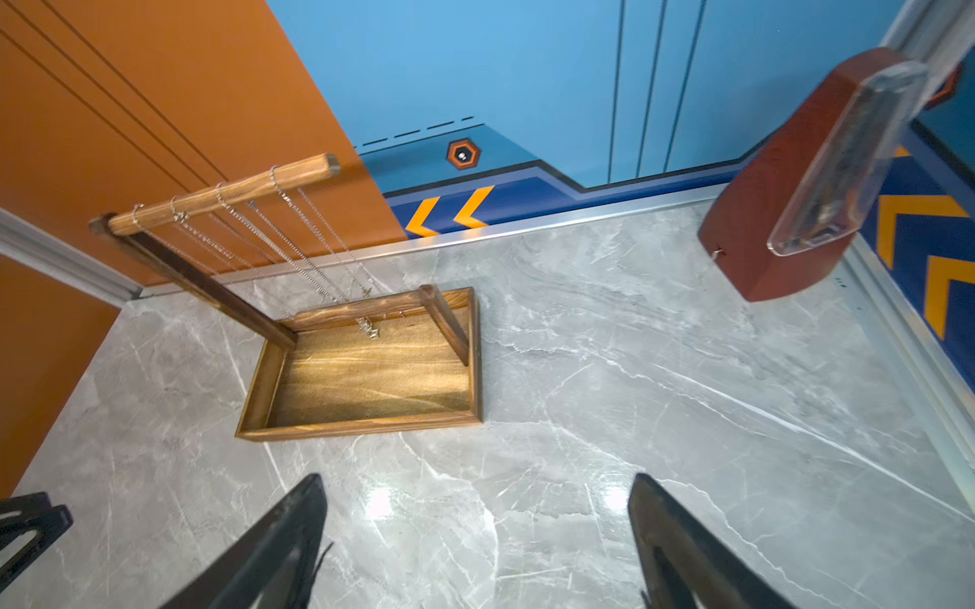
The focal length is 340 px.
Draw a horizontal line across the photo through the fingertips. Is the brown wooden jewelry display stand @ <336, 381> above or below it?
above
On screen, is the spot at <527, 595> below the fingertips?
yes
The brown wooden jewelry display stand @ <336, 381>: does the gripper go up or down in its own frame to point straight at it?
down
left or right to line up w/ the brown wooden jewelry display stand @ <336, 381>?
left
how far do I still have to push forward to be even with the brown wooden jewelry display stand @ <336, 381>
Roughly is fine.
~30 cm
